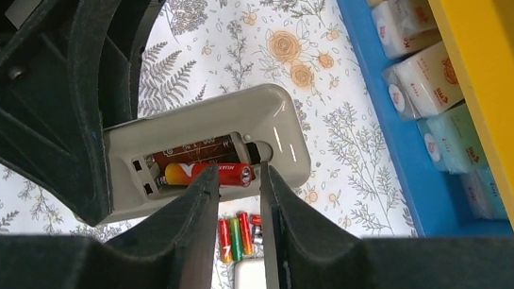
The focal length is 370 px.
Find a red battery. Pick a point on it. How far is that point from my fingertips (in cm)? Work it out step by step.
Where the fingertips would meet: pixel (239, 172), depth ≈ 14.9 cm
Red battery: pixel (224, 225), depth ≈ 38.1 cm
Forward = object depth - fingertip depth = 38.1 - 14.9 = 23.2 cm
Right of the fingertips ≈ -1.7 cm
Down from the fingertips ≈ 8.4 cm
Distance = √(forward² + right² + down²) = √(23.2² + (-1.7)² + 8.4²) = 24.7 cm
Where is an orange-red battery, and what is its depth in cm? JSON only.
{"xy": [237, 175], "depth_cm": 15.7}
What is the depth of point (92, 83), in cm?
15.5
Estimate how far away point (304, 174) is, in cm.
16.1
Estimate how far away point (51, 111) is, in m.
0.159
